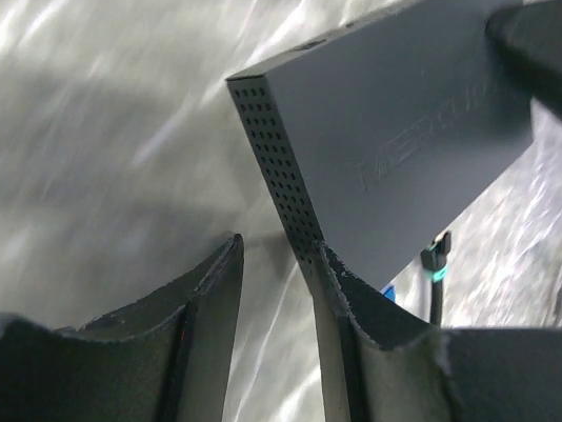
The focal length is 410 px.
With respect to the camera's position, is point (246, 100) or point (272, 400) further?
point (272, 400)

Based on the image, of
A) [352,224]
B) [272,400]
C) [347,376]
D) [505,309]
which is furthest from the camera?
[505,309]

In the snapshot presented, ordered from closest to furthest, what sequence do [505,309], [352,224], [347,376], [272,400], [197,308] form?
[347,376]
[197,308]
[352,224]
[272,400]
[505,309]

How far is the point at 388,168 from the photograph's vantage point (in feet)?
0.526

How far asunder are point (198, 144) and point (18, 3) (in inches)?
2.37

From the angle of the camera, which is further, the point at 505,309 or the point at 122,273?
the point at 505,309

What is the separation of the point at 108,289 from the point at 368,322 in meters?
0.088

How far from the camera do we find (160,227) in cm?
13.6

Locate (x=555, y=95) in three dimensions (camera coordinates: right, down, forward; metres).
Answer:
(0.147, -0.062, 0.212)

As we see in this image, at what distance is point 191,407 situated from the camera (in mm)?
83

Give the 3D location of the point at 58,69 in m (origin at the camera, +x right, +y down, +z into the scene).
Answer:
(-0.060, -0.038, 0.111)

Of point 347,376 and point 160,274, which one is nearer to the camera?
point 347,376

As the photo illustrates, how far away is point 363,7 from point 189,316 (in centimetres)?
14.7

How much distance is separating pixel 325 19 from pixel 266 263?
0.325 feet

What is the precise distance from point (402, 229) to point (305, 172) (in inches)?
2.41

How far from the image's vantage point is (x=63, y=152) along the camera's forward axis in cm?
11.5

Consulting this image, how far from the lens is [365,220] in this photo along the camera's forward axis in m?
0.159

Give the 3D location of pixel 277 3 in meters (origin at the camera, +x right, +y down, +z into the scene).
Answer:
(-0.001, -0.074, 0.145)

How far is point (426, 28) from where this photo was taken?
158 millimetres

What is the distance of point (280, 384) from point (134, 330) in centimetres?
12.7

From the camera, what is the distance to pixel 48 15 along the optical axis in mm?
107

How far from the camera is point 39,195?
0.374ft

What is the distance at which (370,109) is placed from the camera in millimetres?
148
